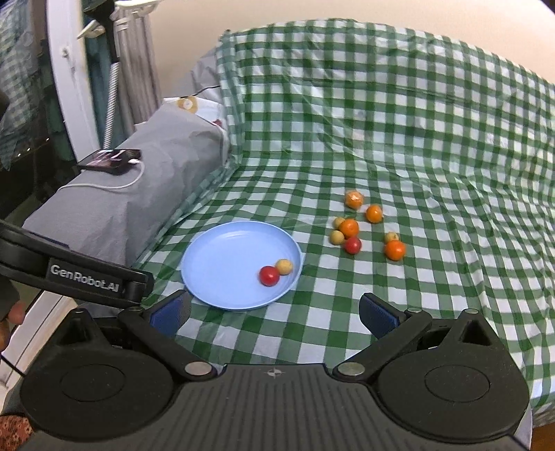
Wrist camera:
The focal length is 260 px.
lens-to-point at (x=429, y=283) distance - 381 mm
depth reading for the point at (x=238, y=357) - 313 mm
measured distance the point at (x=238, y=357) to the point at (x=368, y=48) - 770 mm
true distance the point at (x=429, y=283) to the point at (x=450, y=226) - 185 mm
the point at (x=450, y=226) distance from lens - 478 mm
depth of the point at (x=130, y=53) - 708 mm
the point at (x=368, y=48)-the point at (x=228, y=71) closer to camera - the point at (x=368, y=48)
